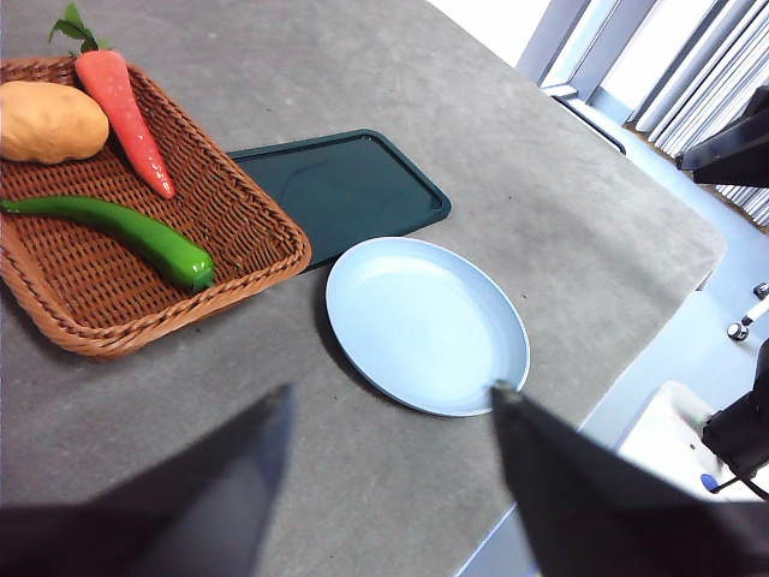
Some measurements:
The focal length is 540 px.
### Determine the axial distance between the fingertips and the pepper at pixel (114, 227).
28.5 cm

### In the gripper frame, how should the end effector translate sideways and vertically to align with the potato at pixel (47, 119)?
left: 26.7 cm, up: 4.7 cm

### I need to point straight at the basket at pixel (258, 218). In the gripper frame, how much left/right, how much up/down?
left: 11.2 cm, down: 3.2 cm

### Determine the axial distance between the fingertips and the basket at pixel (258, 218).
33.1 cm

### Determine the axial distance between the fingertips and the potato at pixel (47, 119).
32.6 cm

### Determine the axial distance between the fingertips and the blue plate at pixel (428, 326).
35.3 cm

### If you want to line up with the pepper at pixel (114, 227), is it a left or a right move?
left

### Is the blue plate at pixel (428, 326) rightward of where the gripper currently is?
yes

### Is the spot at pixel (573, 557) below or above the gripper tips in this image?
below

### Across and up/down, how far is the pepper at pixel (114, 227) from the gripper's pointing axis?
left: 20.8 cm, down: 2.9 cm

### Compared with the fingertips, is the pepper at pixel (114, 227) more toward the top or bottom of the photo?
top

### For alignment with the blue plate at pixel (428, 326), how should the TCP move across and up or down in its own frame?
right: 3.3 cm, down: 14.1 cm

